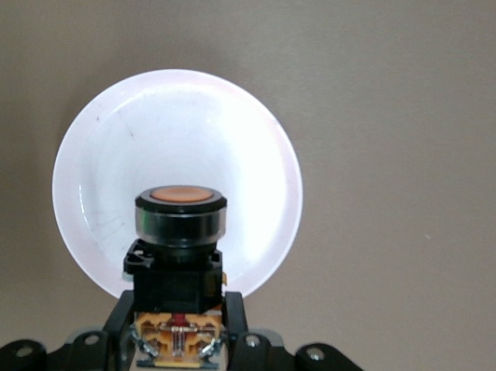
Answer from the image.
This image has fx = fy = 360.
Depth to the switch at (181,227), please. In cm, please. 12 cm.
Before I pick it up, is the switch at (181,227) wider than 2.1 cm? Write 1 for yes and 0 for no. 1
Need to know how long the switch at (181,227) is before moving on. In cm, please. 7 cm.
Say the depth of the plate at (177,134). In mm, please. 271 mm.
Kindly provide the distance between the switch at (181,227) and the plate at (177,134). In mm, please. 157 mm.
